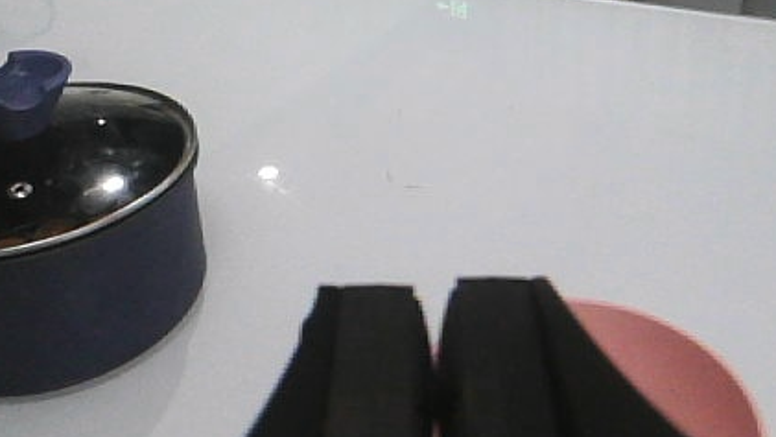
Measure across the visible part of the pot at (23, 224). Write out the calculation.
Physical span ≈ 17.1 cm
Edges: (16, 52), (16, 393)
Span in the image = 393 - 52 = 341 px
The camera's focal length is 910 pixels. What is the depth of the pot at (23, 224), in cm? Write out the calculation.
Depth = focal length · physical span / span in the image = 910 · 17.1 / 341 = 45.6 cm
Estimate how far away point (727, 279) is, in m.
0.513
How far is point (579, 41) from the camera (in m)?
0.817
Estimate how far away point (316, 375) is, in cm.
9.7
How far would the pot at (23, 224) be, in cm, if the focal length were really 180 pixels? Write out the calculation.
Depth = focal length · physical span / span in the image = 180 · 17.1 / 341 = 9.0 cm
